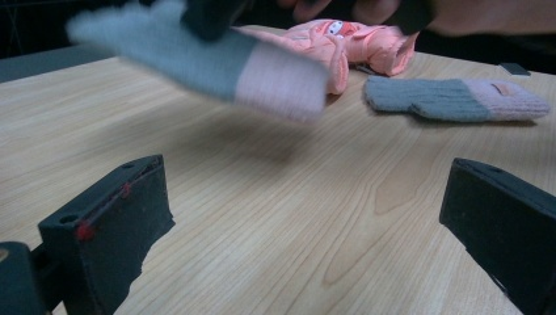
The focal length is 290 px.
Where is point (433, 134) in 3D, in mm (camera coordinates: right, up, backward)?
(136, 21, -249)

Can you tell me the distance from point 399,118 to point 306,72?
5.25 inches

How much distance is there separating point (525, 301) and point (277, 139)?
0.198m

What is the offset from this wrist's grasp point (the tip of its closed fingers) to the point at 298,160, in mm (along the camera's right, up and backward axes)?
(6, 5, -107)

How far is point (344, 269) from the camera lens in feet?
0.471

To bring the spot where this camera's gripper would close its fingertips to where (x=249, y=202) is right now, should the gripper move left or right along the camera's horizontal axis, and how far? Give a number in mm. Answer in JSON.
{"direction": "left", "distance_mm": 28}

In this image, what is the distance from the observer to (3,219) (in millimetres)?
174

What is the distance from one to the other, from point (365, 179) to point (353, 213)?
0.036m

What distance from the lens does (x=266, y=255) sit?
15.1cm

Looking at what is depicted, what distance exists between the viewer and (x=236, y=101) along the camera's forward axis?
0.180 meters

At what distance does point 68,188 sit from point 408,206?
229 mm

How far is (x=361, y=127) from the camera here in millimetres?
261

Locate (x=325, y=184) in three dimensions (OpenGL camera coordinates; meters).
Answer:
(0.033, -0.018, -0.197)

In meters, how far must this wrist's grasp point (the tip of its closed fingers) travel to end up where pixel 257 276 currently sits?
0.062

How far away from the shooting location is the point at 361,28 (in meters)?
0.385

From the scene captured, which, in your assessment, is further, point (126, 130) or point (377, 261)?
point (126, 130)

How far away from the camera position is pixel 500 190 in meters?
0.067

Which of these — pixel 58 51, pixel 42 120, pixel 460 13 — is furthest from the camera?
pixel 58 51

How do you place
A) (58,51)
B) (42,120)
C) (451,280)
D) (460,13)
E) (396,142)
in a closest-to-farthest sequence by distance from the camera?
(451,280) < (460,13) < (396,142) < (42,120) < (58,51)

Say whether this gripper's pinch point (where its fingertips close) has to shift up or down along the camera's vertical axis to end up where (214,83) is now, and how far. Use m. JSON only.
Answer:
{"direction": "up", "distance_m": 0.054}

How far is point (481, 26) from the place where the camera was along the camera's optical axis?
0.173 metres

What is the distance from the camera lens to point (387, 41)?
34.3cm

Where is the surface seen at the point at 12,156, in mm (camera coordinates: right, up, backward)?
(-217, 1, -230)

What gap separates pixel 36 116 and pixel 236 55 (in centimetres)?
24.8

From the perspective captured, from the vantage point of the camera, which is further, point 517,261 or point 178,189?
point 178,189
